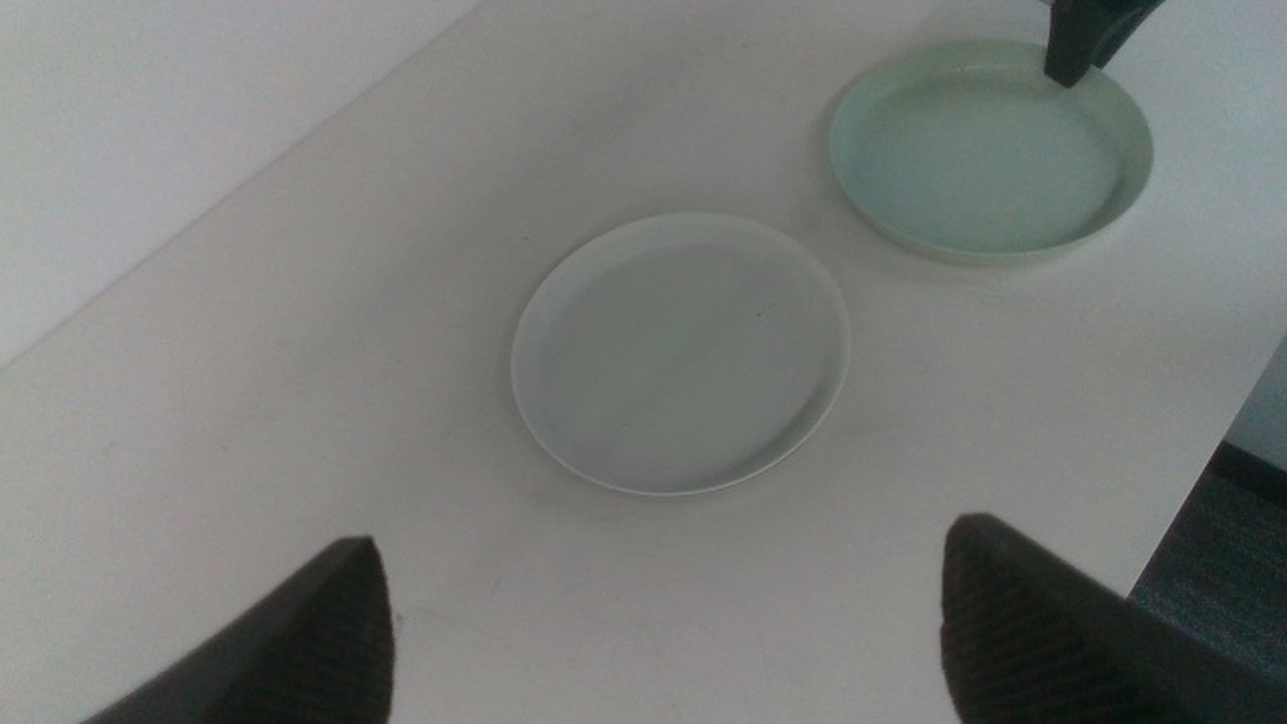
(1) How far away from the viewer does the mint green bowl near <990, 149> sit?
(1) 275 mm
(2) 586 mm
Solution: (2)
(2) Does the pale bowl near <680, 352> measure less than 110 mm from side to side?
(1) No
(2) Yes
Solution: (1)
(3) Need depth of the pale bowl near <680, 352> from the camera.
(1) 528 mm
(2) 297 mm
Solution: (1)
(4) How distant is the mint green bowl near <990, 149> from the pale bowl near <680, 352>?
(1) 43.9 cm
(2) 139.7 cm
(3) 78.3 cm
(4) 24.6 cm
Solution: (4)
